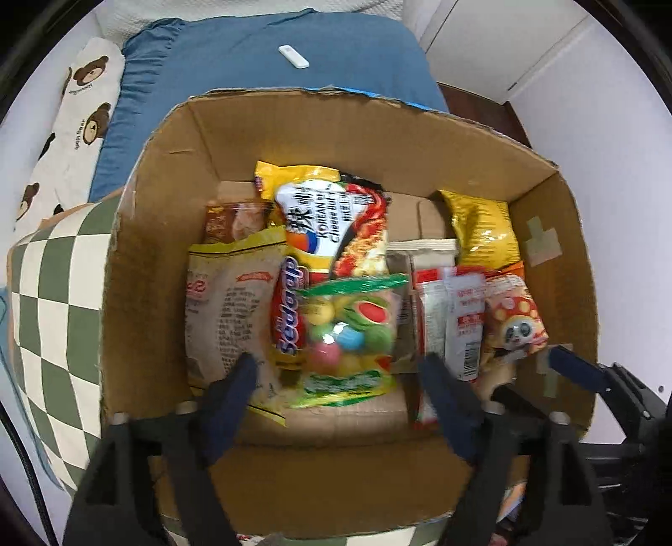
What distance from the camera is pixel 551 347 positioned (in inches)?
6.91

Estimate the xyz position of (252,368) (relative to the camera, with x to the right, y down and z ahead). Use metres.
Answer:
(-0.036, 0.036, 0.101)

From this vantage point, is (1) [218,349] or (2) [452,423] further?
(1) [218,349]

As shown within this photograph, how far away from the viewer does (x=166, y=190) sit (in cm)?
13.5

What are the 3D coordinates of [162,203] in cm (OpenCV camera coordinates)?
(-11.2, -5.1, 13.3)

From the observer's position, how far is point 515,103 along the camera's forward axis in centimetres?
121.5

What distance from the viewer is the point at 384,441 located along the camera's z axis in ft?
0.607

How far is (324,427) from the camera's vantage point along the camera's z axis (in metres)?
0.181

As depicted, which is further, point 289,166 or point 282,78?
point 282,78

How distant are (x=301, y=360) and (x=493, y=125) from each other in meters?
1.927

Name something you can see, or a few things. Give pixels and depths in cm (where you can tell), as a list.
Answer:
- green checked cloth [50, 303]
- beige bag [227, 311]: 14.1 cm
- blue bed [273, 55]
- white remote [294, 57]
- noodle pack [332, 223]: 17.9 cm
- open cardboard box [159, 235]: 13.5 cm

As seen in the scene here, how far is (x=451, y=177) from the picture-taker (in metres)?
0.203

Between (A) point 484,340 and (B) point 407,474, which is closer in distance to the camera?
(B) point 407,474

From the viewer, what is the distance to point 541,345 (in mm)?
178

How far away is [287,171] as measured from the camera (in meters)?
0.195

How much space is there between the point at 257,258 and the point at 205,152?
103 millimetres

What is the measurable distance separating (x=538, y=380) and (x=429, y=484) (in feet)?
0.526
